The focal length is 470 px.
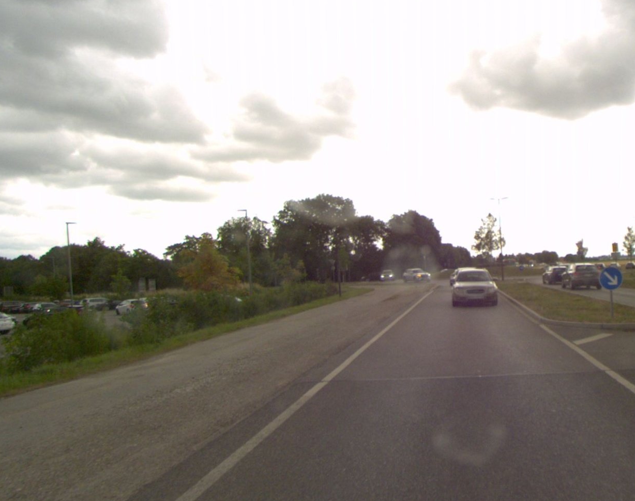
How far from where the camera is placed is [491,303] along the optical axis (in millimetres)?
17093

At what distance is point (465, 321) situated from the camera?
43.1 ft

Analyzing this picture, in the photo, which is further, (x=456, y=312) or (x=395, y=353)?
(x=456, y=312)

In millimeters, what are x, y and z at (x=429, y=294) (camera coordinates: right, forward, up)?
(6747, 27095, -2590)

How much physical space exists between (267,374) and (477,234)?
200 ft

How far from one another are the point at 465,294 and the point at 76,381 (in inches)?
457

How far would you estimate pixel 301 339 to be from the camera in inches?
529

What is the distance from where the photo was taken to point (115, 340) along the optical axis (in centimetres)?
1754

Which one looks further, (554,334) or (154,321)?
(154,321)

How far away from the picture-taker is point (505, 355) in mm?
7887

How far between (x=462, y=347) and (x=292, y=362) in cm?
330

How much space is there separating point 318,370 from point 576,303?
38.9ft

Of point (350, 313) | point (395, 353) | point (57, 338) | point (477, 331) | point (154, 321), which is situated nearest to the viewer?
point (395, 353)

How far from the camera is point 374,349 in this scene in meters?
9.61

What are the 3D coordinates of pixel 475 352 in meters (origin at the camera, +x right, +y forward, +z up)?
(2.99, 8.37, -1.93)

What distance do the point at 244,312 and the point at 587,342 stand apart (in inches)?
740

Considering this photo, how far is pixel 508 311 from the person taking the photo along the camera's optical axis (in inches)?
593

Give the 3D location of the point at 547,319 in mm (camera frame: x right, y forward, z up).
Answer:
(6204, 11531, -1862)

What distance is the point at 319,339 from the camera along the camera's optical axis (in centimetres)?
1242

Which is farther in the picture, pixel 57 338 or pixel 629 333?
pixel 57 338

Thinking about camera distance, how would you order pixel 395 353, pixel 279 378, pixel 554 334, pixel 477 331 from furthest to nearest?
pixel 477 331 > pixel 554 334 > pixel 395 353 > pixel 279 378

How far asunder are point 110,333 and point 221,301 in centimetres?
506

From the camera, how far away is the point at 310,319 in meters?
19.0
